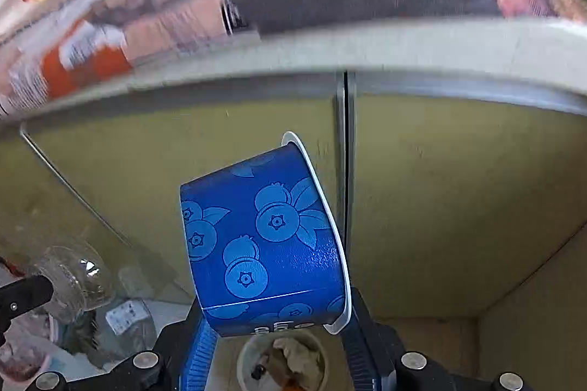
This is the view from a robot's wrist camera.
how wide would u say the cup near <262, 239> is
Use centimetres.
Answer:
4.0 cm
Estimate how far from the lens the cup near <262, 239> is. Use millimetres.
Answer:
87 mm
